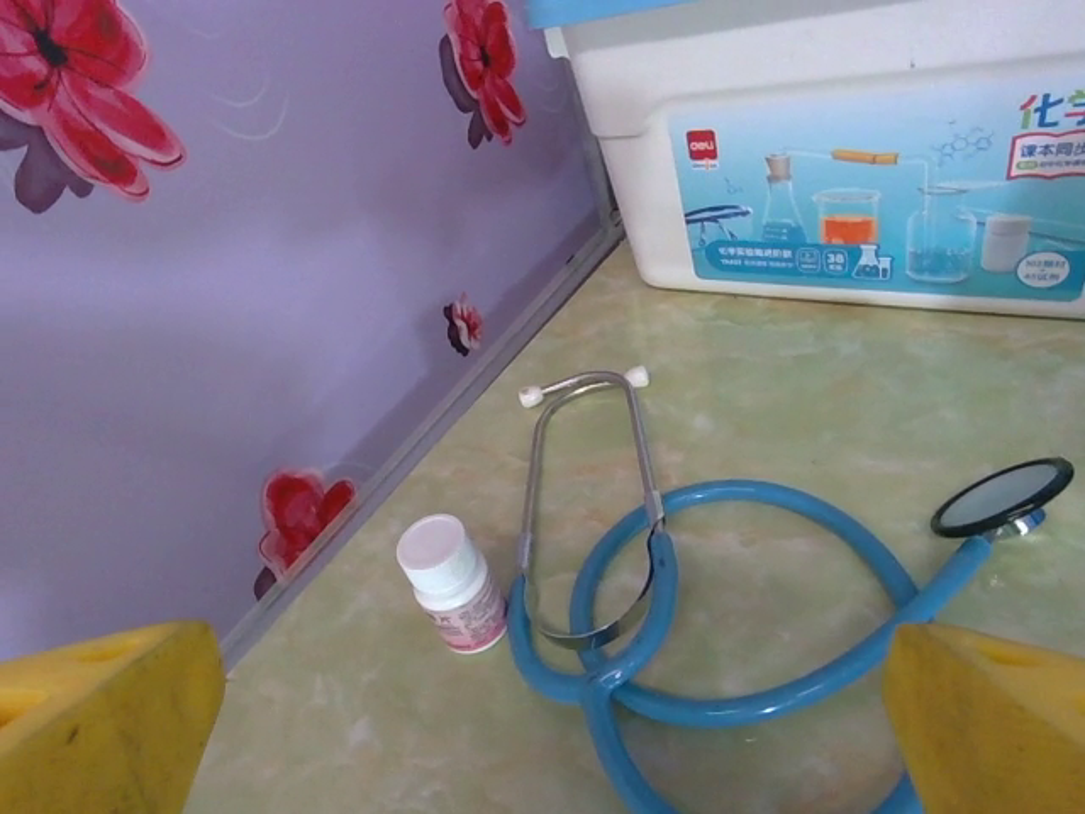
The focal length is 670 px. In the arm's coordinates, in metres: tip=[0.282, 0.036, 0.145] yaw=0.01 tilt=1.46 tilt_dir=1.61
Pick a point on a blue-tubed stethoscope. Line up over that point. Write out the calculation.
Blue-tubed stethoscope: pixel (746, 496)
Spot straight below the gripper: below the picture
Offset right in the picture: about 0.051 m
Offset up in the picture: about 0.140 m
Picture right, in the arm's axes = (cos(yaw), sin(yaw)) = (cos(0.01), sin(0.01)) = (1.000, 0.010)
Picture up, in the arm's axes = (-sin(yaw), cos(yaw)) = (-0.010, 1.000)
Move = offset right * picture right + offset up * picture up = 0.051 * (1.000, 0.010) + 0.140 * (-0.010, 1.000) = (0.050, 0.141) m
Goal = tip + move = (0.282, 0.036) + (0.050, 0.141) = (0.332, 0.177) m
Length of the move = sqrt(0.050^2 + 0.141^2) = 0.150 m
Lined up to begin with (within 0.02 m)? 0.150 >= 0.02, so no
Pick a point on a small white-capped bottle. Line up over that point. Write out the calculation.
Small white-capped bottle: pixel (453, 585)
Spot straight below the gripper: below the picture
Offset right in the picture: about -0.057 m
Offset up in the picture: about 0.089 m
Picture right, in the arm's axes = (cos(yaw), sin(yaw)) = (cos(0.01), sin(0.01)) = (1.000, 0.010)
Picture up, in the arm's axes = (-sin(yaw), cos(yaw)) = (-0.010, 1.000)
Move = offset right * picture right + offset up * picture up = -0.057 * (1.000, 0.010) + 0.089 * (-0.010, 1.000) = (-0.058, 0.088) m
Goal = tip + move = (0.282, 0.036) + (-0.058, 0.088) = (0.224, 0.124) m
Length of the move = sqrt((-0.058)^2 + 0.088^2) = 0.105 m
Lined up to begin with (within 0.02 m)? 0.105 >= 0.02, so no
